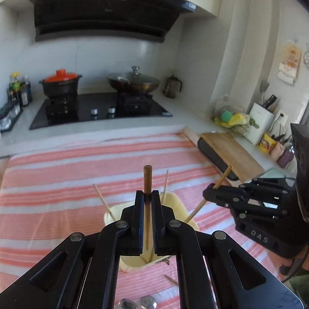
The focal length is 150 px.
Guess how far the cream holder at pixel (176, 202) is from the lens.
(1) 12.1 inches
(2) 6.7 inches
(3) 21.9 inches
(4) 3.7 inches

(1) 12.1 inches

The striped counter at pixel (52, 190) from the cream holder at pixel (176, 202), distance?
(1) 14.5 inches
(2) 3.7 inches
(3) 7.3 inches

(1) 14.5 inches

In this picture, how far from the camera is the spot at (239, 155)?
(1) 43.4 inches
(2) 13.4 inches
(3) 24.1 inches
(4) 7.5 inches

(3) 24.1 inches

